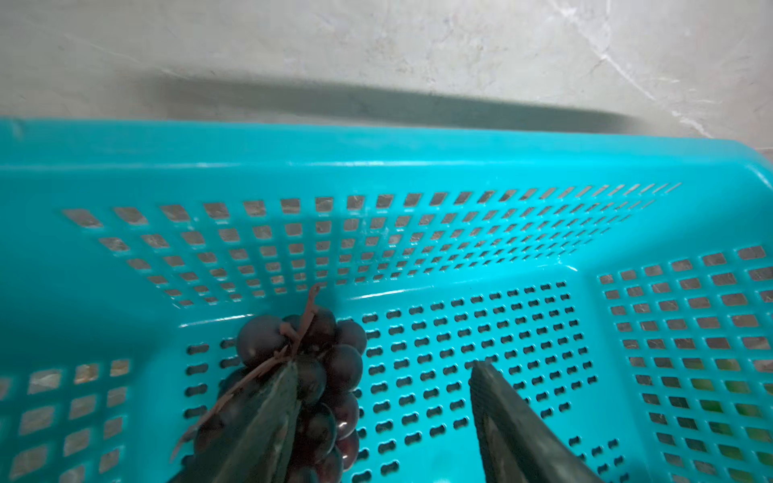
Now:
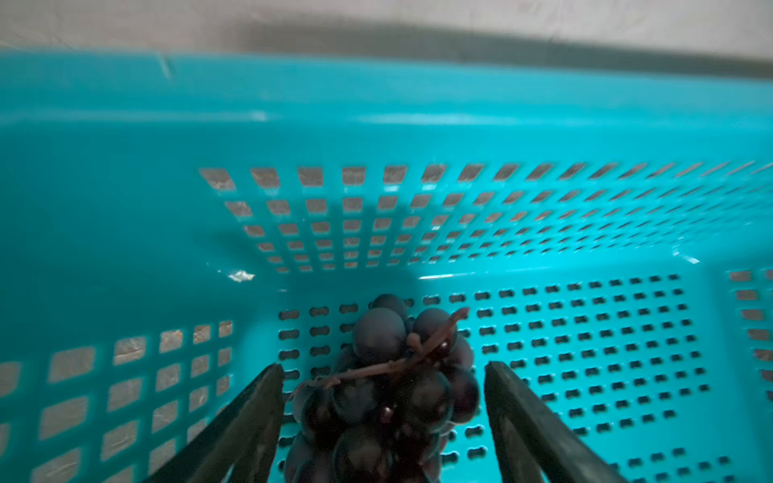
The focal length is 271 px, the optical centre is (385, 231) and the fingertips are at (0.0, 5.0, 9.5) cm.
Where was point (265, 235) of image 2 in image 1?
[152, 269]
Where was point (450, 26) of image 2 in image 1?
[345, 83]
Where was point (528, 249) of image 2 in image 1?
[441, 266]
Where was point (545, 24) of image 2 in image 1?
[422, 83]
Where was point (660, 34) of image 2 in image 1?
[511, 91]
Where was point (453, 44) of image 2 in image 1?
[353, 96]
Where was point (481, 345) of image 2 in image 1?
[393, 361]
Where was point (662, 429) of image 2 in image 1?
[559, 421]
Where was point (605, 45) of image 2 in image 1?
[473, 98]
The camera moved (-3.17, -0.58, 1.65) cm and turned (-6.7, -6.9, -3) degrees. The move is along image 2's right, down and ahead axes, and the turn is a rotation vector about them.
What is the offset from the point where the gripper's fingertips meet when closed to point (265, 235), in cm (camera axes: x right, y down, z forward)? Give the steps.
Same point in image 1: (152, 269)
Lens distortion: small
With the camera's turn undone = (152, 269) rotated by (6.7, 6.9, 3) degrees = (204, 225)
Parallax in x = 204 - 265 = -61 px
Pixels from centre = 204 - 385 = -181 px
Depth = (focal length * move right - pixels from centre * move ahead) / parallax = (271 * (-3.17) - (-181) * 1.65) / (-61) = (-859.07 - (-298.65)) / (-61) = -560.42 / (-61) = 9.2 cm
Right of the camera = (x - centre x) * depth / focal length = (265 - 385) * 9.2 / 271 = -4.1 cm
Down from the camera = (y - centre y) * depth / focal length = (235 - 231) * 9.2 / 271 = 0.1 cm
From the fingertips = (right, down, depth) - fingertips = (-4.1, 0.1, 9.2) - (0.0, 5.0, 9.5) = (-4.1, -4.9, -0.3) cm
Between the fingers? no
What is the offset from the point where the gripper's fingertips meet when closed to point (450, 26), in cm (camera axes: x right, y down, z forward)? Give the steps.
Same point in image 1: (345, 83)
Lens distortion: small
With the camera's turn undone = (345, 83) rotated by (6.7, 6.9, 3) degrees = (385, 39)
Parallax in x = 385 - 450 = -65 px
Pixels from centre = 385 - 385 = 0 px
Depth = (focal length * move right - pixels from centre * move ahead) / parallax = (271 * (-3.17) - 0 * 1.65) / (-65) = (-859.07 - 0) / (-65) = -859.07 / (-65) = 13.2 cm
Right of the camera: about 3.2 cm
Down from the camera: about -9.4 cm
From the fingertips = (right, down, depth) - fingertips = (3.2, -9.4, 13.2) - (0.0, 5.0, 9.5) = (3.2, -14.4, 3.7) cm
Between the fingers? no
